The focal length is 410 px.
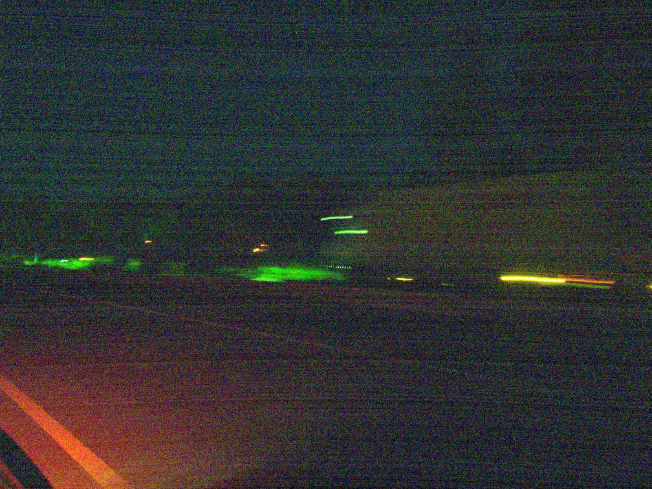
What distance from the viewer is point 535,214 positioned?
1232cm

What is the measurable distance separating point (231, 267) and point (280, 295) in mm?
3500

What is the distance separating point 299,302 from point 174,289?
4.45 metres

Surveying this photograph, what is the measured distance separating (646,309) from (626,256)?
7.82m

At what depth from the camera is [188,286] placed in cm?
1036

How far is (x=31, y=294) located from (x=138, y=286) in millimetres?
4323

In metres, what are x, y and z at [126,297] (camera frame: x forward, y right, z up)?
(12.77, -6.23, -1.62)

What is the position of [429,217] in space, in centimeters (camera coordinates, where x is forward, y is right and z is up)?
(1465, 374, 93)

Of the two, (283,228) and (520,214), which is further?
(283,228)

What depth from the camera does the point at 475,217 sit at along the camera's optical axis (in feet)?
44.4

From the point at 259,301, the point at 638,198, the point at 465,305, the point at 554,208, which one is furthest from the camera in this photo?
the point at 554,208

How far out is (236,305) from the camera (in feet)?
34.3

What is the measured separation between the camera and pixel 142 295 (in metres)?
13.5

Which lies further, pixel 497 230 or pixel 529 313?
pixel 497 230

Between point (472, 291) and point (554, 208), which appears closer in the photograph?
point (472, 291)

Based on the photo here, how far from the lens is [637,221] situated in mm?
10683

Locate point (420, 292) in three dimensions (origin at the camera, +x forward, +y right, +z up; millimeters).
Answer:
(6314, 1473, -724)

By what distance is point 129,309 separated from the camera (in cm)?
1029

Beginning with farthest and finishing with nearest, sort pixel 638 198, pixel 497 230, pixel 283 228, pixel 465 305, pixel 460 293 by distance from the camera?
pixel 283 228
pixel 497 230
pixel 638 198
pixel 460 293
pixel 465 305

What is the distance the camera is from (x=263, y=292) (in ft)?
29.1

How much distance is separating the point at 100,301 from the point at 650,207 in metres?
15.4

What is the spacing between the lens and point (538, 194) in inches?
482

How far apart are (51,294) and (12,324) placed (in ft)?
21.4
